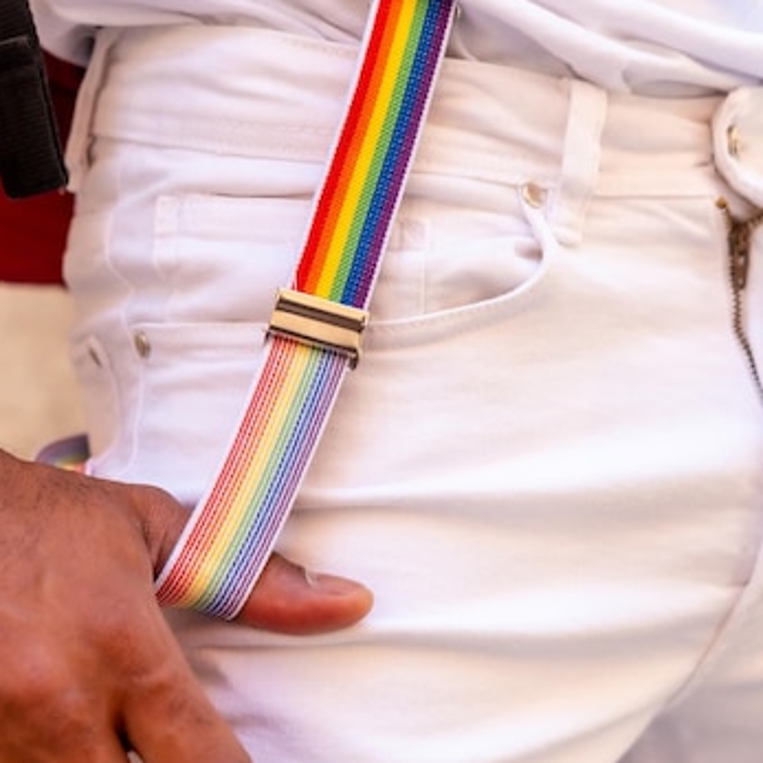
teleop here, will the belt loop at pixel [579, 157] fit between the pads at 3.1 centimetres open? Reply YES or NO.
YES.
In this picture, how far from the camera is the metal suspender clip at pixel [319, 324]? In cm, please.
82 centimetres.
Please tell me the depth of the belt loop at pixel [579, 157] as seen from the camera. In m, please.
0.86 metres.
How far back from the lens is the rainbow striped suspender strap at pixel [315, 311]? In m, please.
0.82 metres.
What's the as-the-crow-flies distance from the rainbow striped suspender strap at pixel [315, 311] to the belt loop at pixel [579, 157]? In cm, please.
12 centimetres.
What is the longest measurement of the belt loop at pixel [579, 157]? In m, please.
0.06 metres.
